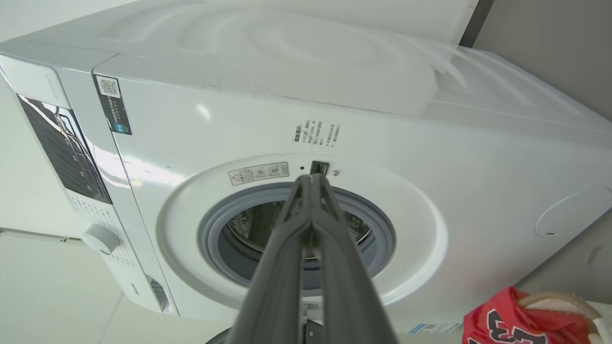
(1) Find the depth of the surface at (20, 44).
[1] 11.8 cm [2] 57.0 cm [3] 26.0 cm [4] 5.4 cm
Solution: [3] 26.0 cm
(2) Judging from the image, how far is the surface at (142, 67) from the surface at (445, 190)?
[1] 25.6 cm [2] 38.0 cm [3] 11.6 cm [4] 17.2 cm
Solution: [2] 38.0 cm
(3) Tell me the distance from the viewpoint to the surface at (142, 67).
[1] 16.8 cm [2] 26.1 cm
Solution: [2] 26.1 cm
